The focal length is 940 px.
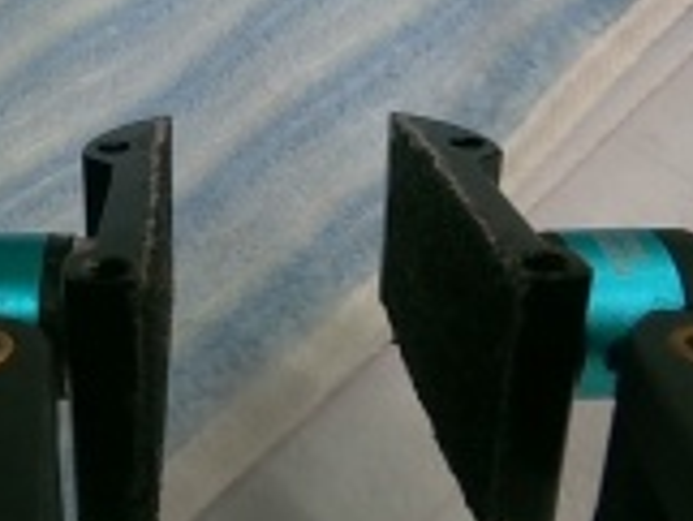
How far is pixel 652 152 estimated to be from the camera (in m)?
0.153

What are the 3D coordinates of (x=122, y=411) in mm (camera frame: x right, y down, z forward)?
(-18, 12, 75)

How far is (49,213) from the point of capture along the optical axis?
142mm

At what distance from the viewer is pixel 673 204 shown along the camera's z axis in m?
0.149

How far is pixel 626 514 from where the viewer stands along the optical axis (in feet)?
0.243

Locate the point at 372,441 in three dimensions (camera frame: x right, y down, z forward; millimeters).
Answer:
(3, 24, 129)

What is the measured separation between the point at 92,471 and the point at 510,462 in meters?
0.034

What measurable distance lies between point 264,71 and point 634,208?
62mm

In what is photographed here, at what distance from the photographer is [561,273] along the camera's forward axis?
7.4cm

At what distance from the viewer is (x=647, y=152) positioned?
0.153 meters

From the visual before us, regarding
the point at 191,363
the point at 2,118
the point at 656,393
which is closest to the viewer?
the point at 656,393

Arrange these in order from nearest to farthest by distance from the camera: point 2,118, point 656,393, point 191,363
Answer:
point 656,393
point 191,363
point 2,118

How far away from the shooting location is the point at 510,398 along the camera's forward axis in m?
0.078

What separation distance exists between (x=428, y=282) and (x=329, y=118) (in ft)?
0.214

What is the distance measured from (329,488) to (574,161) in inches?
2.53

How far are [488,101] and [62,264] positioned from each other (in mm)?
97

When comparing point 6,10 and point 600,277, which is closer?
point 600,277

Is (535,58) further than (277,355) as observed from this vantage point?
Yes

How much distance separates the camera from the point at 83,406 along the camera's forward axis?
75 millimetres

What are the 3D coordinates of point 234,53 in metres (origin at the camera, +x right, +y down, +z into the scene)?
(-0.020, -0.036, 0.160)

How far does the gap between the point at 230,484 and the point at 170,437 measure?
0.033 feet

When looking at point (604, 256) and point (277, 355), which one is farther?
point (277, 355)

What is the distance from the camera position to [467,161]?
0.307ft
